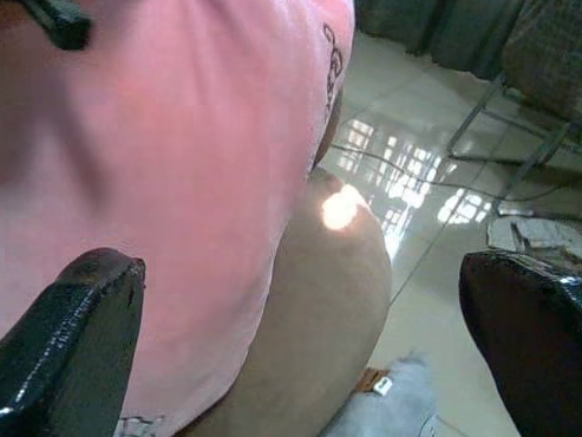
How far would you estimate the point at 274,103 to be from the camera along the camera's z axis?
0.265 meters

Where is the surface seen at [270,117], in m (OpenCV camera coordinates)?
(-0.011, -0.056, 0.267)

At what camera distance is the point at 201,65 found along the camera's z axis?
23.4cm

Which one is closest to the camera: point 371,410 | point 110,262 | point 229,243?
point 110,262

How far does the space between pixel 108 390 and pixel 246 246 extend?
213 millimetres

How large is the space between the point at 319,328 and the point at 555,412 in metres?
0.500

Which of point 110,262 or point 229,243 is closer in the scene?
point 110,262

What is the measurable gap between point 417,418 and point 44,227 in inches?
18.44

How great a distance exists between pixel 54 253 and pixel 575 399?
9.06 inches

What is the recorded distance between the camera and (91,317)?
70 millimetres

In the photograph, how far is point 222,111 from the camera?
0.247 meters

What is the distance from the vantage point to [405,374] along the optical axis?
58.0 cm

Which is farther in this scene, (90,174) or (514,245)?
(514,245)

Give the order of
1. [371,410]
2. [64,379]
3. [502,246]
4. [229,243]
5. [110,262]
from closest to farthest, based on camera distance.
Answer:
[64,379]
[110,262]
[229,243]
[371,410]
[502,246]

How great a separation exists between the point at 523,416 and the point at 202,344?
25.6cm

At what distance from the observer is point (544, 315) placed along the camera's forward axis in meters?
0.077

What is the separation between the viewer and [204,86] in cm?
23.8

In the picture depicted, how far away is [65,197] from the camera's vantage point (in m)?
0.228

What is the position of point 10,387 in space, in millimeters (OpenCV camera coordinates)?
(-34, 21, 56)

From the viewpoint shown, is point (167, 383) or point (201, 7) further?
point (167, 383)

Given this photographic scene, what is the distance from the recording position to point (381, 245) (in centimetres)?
73.5

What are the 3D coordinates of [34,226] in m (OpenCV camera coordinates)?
(-0.126, 0.004, 0.230)

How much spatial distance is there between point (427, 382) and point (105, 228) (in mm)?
472
